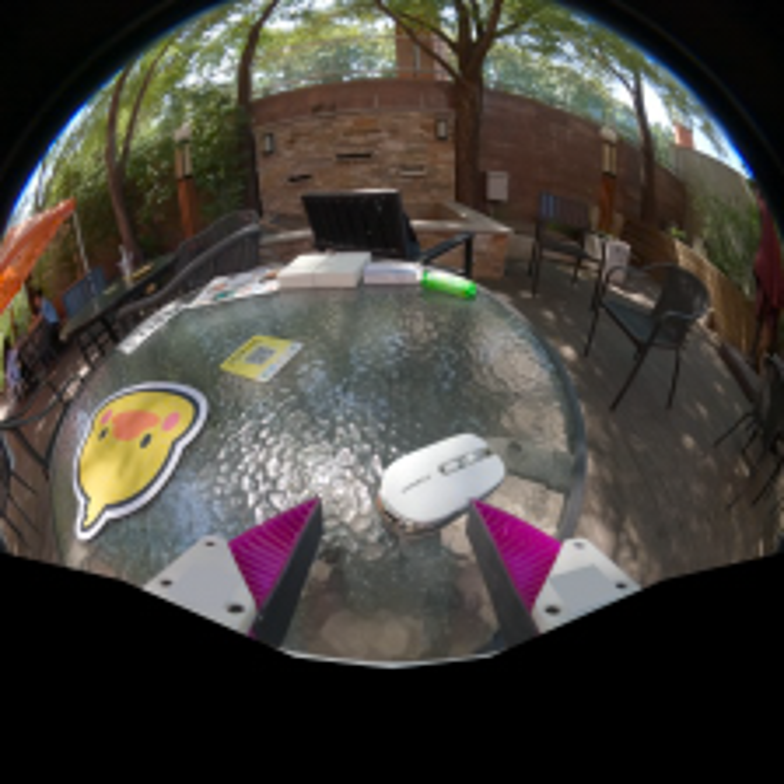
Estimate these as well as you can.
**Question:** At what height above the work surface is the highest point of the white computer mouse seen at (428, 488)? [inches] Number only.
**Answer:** 0.8

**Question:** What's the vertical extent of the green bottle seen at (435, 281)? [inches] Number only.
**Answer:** 0.7

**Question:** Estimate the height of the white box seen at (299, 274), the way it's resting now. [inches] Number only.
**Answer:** 1.1

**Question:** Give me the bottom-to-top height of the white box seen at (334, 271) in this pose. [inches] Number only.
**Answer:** 1.0

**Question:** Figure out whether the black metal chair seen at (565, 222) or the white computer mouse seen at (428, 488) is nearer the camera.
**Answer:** white computer mouse

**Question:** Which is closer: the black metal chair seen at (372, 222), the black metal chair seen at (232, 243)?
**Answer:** black metal chair seen at (232, 243)

